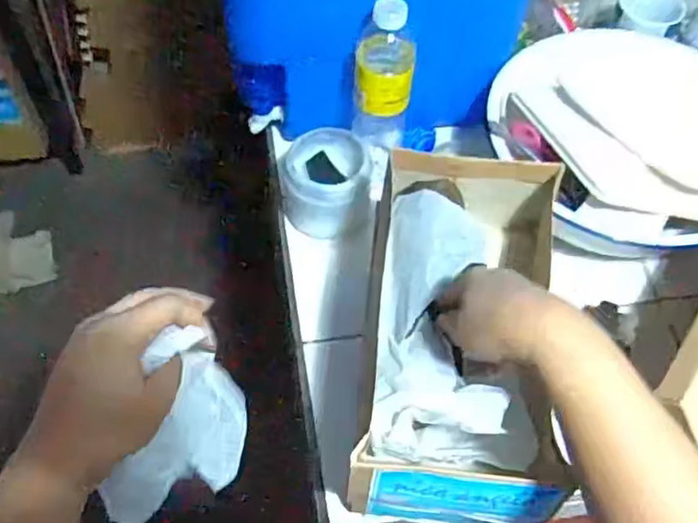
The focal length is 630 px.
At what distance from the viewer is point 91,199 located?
2.002 metres

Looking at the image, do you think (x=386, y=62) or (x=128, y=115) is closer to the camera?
(x=386, y=62)

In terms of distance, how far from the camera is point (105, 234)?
2042 mm

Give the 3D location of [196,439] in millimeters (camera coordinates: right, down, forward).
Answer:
(-105, 123, 415)

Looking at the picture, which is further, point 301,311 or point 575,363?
point 301,311

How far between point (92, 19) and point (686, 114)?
153.3cm

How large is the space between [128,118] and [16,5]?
0.396m

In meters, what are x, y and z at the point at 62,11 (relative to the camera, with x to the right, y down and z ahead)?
(-0.742, -0.619, 1.762)

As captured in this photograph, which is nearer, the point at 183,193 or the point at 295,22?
the point at 295,22

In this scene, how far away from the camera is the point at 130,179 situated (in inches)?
80.46

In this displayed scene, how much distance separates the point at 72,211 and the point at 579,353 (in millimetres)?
1905

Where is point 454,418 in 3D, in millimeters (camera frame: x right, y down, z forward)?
(71, 108, 419)

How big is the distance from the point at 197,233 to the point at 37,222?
19.10 inches

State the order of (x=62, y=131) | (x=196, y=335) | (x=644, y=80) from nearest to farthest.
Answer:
1. (x=196, y=335)
2. (x=644, y=80)
3. (x=62, y=131)

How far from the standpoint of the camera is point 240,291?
2.171 metres

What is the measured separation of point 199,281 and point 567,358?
194.6 cm

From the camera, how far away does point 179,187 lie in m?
2.105

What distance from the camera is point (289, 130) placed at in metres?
0.807

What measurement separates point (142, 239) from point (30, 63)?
579 millimetres

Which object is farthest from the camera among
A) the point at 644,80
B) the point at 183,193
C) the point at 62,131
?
the point at 183,193

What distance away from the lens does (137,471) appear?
38.4cm

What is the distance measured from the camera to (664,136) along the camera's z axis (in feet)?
2.562

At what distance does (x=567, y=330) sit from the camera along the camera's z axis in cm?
35.5
